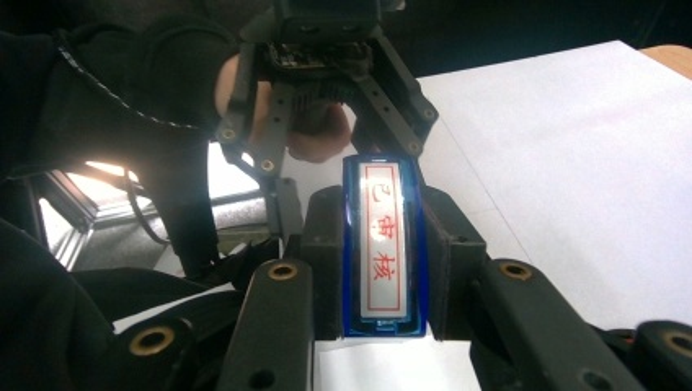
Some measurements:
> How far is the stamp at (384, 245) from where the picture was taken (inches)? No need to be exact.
3 in
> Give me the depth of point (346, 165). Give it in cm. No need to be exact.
10 cm
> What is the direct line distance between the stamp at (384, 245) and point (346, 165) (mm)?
25 mm
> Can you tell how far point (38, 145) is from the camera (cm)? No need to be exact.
29 cm
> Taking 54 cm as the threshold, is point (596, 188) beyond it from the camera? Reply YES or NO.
NO
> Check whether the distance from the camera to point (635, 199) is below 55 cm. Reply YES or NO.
YES
